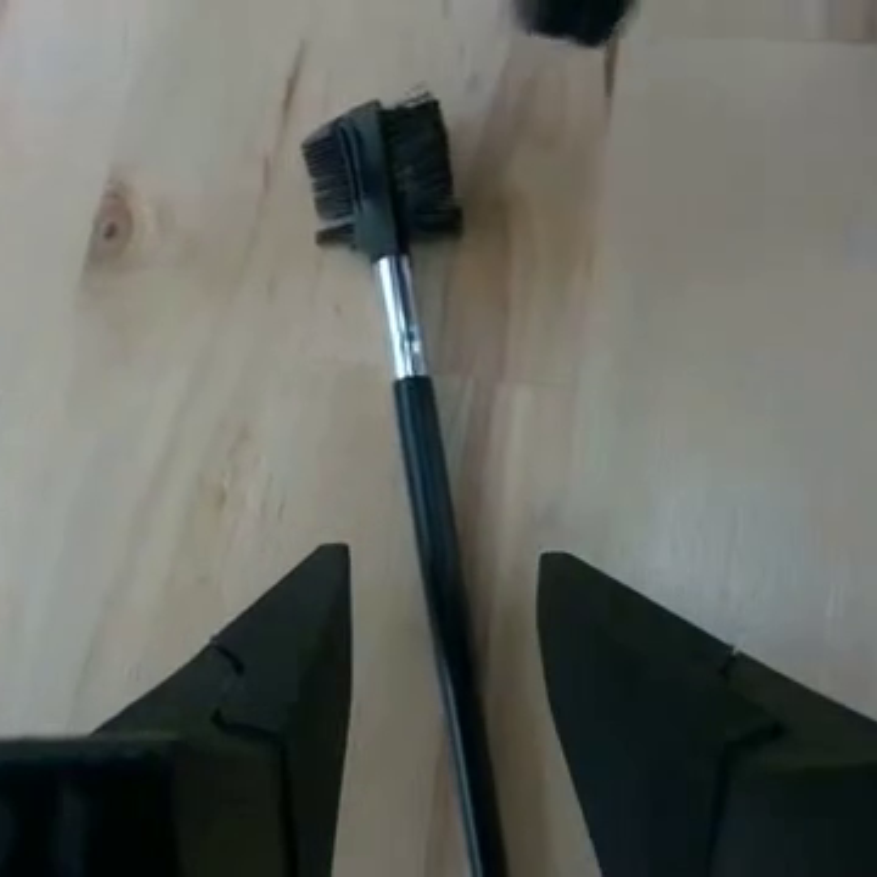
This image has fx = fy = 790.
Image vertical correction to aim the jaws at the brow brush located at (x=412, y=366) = up
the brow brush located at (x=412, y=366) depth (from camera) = 0.12 m
